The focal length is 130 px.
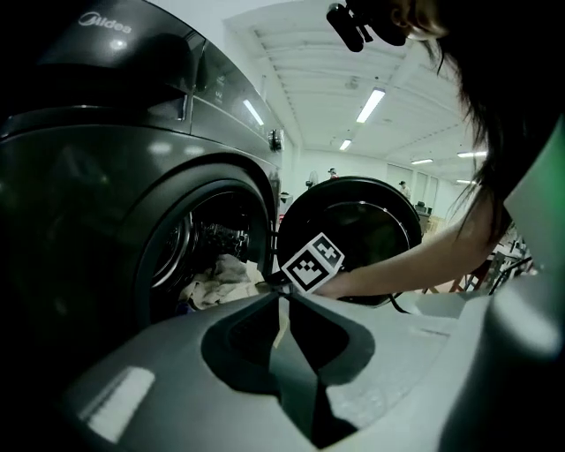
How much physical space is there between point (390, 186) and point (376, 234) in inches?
5.20

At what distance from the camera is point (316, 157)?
4.82 m

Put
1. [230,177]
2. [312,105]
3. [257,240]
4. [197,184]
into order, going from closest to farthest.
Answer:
1. [197,184]
2. [230,177]
3. [257,240]
4. [312,105]

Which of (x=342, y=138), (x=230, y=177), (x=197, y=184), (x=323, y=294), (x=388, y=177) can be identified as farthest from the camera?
(x=388, y=177)

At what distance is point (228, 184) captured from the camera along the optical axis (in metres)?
0.19

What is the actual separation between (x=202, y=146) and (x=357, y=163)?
5982 millimetres

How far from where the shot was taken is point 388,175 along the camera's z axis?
444.1 cm

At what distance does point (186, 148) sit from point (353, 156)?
6.03m

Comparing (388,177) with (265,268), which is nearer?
(265,268)

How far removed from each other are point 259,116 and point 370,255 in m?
0.43

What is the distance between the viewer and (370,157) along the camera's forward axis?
4.47 metres

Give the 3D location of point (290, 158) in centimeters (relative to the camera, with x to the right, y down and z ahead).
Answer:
(22.5, -237.4, 419.9)

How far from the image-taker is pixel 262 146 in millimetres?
241

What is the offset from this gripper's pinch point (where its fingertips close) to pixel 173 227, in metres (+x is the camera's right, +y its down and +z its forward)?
(-0.121, -0.055, 0.005)

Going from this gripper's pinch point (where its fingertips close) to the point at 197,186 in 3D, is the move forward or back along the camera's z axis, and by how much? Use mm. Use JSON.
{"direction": "forward", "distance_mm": 22}

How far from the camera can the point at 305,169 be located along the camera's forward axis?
16.221 ft

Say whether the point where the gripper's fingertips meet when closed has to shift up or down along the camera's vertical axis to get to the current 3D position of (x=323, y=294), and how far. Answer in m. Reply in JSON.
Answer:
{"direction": "down", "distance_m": 0.076}

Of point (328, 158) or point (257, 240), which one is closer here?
point (257, 240)

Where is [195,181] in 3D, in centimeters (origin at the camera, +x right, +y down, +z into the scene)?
(-9.6, -5.1, 12.6)

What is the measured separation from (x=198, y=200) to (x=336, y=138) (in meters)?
5.06

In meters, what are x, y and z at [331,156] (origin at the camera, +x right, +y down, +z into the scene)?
(1.903, -2.843, 4.728)

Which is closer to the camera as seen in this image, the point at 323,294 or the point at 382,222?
the point at 323,294

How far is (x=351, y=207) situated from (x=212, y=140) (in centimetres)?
33.4

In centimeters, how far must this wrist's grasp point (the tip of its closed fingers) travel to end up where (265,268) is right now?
35.9

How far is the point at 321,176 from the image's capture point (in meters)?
4.91

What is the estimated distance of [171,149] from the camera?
0.270ft

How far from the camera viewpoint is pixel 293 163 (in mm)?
4691
